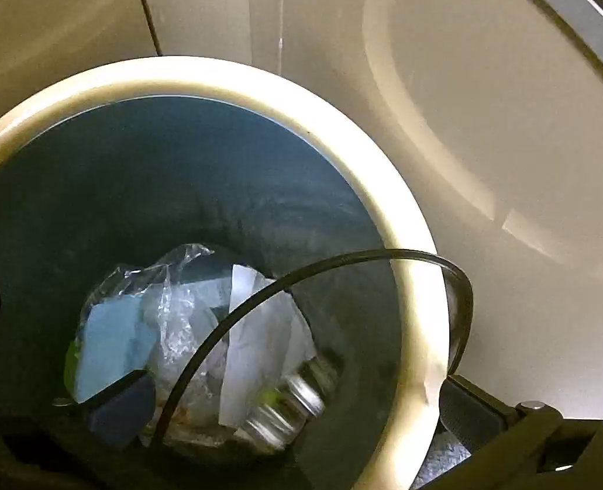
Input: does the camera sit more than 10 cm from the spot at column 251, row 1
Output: Yes.
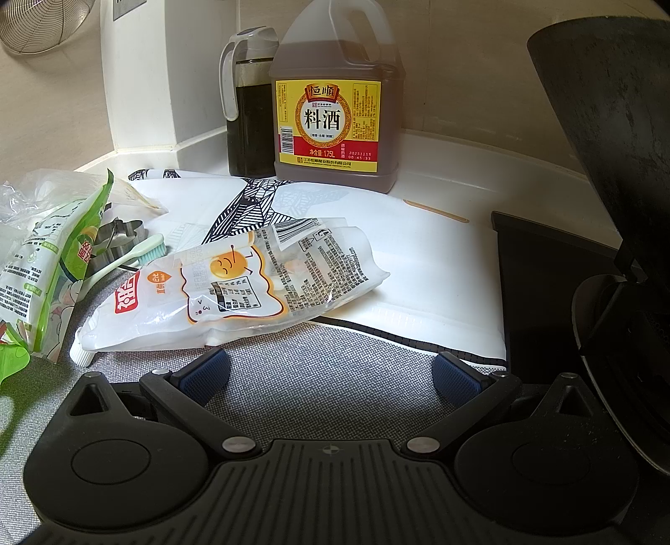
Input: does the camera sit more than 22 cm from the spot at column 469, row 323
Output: No.
